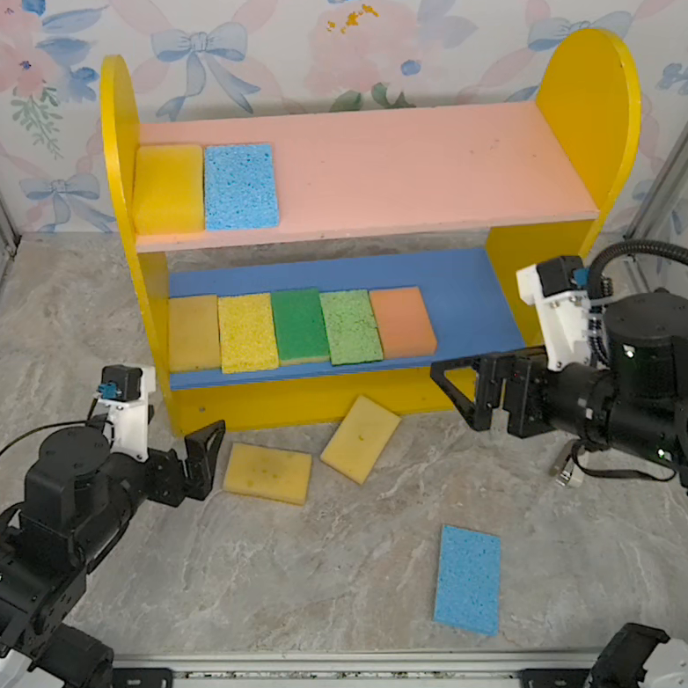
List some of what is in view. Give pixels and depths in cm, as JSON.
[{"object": "orange pink sponge", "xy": [402, 318], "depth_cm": 90.6}, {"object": "bright yellow sponge", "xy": [245, 320], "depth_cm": 91.2}, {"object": "pale yellow sponge", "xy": [284, 475], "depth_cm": 91.7}, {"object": "dark green sponge", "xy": [301, 340], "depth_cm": 89.2}, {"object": "pale yellow sponge", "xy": [192, 321], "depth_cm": 90.7}, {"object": "pale yellow sponge orange back", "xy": [368, 429], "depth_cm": 96.0}]
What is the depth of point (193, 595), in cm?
83.5
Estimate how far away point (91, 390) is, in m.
1.025
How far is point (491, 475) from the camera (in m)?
0.937
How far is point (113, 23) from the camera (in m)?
0.951
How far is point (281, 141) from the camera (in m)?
0.764
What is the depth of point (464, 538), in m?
0.862
